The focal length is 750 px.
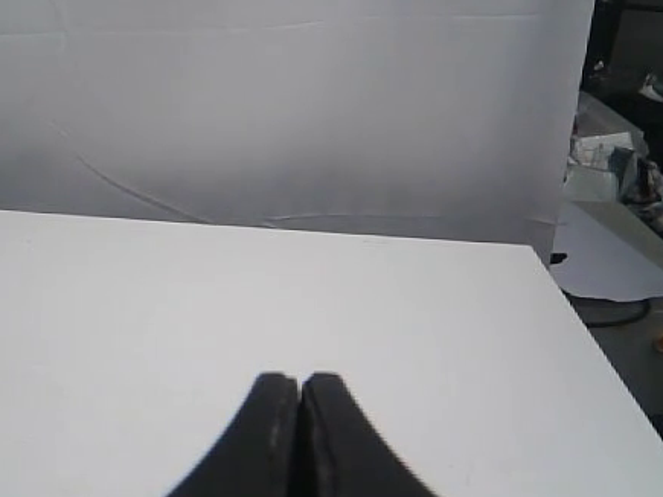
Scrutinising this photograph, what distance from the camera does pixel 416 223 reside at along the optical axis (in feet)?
2.839

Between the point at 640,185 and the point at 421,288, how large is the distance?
2.938 meters

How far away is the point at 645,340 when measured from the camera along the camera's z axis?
3.407 feet

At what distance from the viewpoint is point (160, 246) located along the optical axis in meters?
0.676

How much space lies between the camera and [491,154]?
33.06 inches

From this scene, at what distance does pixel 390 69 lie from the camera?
0.795m

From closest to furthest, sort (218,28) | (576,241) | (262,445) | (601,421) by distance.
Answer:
(262,445), (601,421), (218,28), (576,241)

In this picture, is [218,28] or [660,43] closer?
[218,28]

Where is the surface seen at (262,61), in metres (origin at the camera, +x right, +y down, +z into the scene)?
(-0.072, -0.194, 0.783)

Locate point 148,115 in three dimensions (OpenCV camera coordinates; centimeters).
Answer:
(-19.6, -14.3, 79.8)

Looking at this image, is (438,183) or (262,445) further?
(438,183)

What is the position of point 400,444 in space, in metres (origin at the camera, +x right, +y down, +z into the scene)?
(0.041, 0.117, 0.451)

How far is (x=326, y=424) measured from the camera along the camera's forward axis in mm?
97

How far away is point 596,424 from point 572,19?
464 mm

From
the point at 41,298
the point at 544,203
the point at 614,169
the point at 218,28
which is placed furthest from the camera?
the point at 614,169

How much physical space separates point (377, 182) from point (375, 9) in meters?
0.183

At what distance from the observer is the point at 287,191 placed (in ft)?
2.761

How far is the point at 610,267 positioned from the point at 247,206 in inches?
21.76

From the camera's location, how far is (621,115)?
11.490 feet

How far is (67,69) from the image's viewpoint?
77.4 centimetres

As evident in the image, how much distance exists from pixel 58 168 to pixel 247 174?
0.208 meters

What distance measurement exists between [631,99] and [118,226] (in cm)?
328.3

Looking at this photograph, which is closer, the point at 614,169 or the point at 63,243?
the point at 63,243
